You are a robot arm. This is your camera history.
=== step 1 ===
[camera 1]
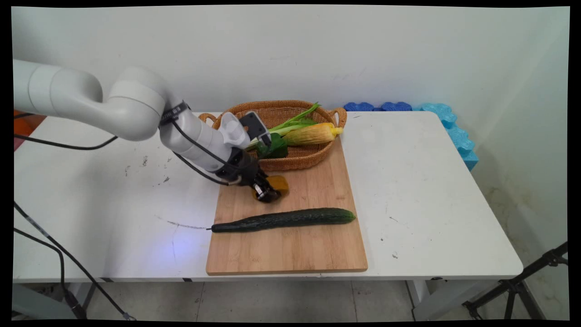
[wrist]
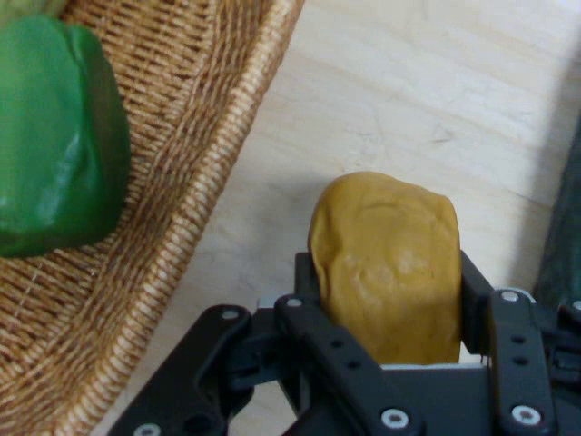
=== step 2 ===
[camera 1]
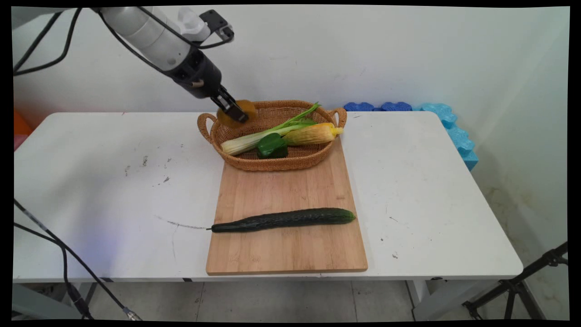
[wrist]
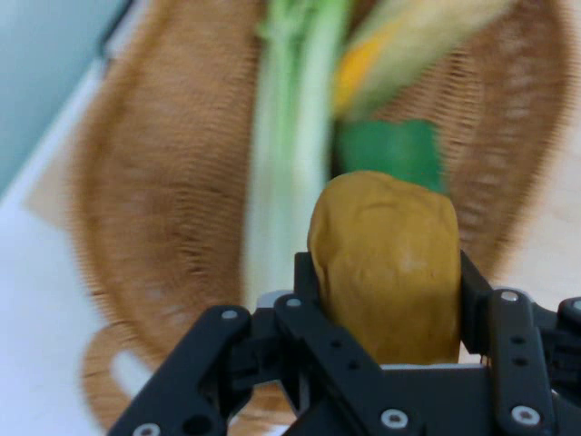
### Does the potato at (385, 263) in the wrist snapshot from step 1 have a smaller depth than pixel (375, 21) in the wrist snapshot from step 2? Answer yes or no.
Yes.

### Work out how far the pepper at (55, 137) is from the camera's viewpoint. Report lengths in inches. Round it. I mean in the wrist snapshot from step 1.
7 inches.

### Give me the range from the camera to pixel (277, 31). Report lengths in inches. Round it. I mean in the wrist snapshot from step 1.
7 inches.

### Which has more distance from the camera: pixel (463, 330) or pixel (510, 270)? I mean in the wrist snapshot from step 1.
Pixel (510, 270).

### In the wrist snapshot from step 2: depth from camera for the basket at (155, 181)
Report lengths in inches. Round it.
16 inches.

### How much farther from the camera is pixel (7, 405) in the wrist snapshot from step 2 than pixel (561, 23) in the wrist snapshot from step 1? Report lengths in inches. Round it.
5 inches.

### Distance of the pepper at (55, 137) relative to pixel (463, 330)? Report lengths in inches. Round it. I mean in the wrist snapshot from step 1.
6 inches.

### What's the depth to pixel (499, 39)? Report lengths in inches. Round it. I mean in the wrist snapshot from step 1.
10 inches.

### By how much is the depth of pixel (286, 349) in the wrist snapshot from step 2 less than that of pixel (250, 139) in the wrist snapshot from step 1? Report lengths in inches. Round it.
5 inches.

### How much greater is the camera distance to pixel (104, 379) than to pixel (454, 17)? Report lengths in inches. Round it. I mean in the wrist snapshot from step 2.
3 inches.

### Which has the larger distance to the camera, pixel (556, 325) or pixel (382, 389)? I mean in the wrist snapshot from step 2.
Pixel (556, 325).

